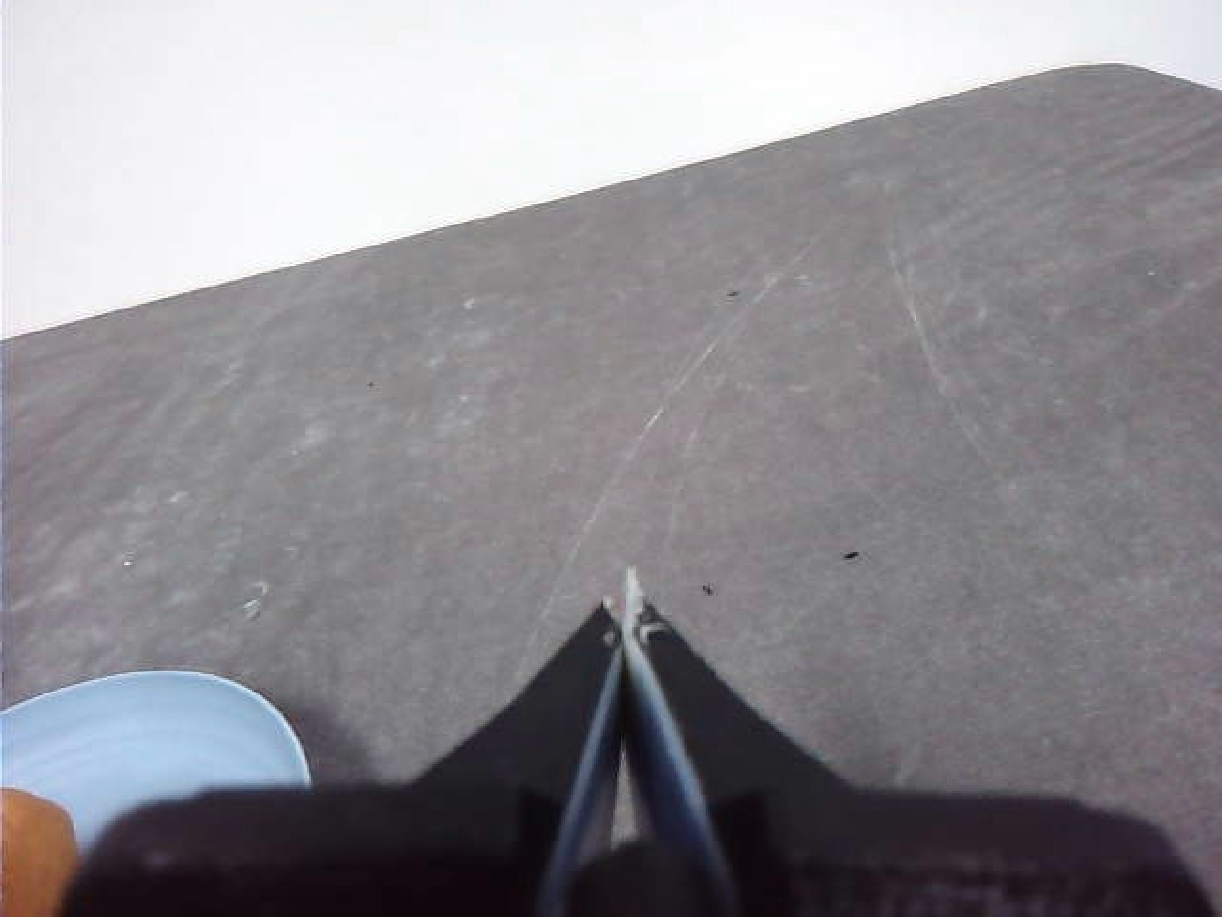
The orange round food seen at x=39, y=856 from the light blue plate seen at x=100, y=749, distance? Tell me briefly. Straight line: 8.1cm.
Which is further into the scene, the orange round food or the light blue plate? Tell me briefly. Looks like the light blue plate.
